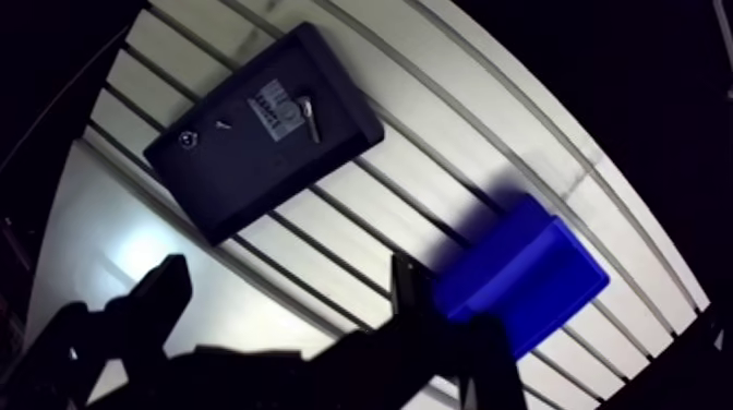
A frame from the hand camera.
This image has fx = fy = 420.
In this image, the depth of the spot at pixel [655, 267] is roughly 426mm.
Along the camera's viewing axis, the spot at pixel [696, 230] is 1305mm out.
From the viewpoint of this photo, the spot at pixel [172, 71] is 373mm away.
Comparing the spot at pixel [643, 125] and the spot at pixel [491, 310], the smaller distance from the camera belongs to the spot at pixel [491, 310].
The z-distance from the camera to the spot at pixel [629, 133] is 1190mm.
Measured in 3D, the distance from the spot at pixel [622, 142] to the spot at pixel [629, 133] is 44mm.
